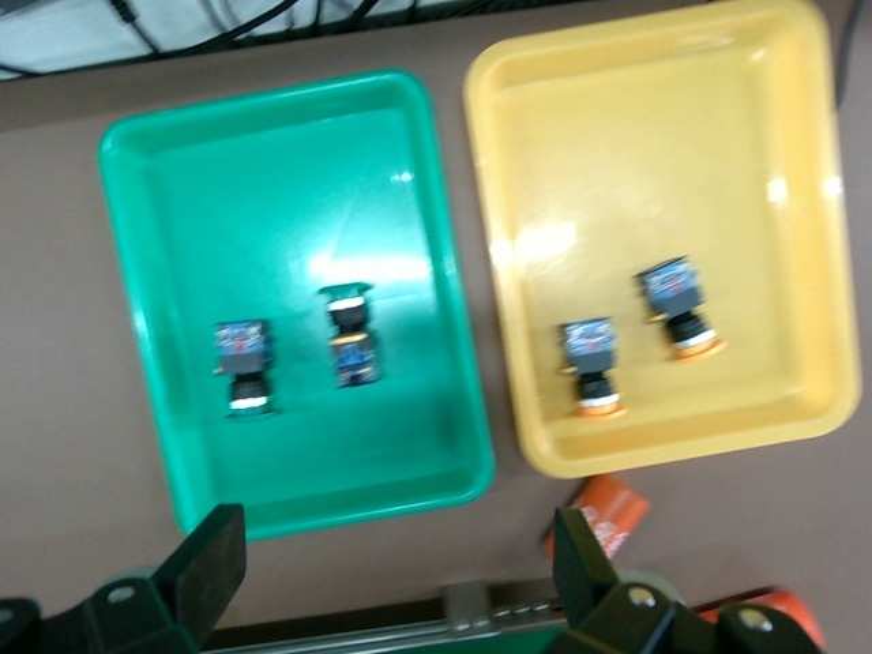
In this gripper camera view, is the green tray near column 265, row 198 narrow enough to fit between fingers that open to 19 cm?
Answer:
no
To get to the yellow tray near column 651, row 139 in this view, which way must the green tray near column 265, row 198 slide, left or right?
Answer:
right
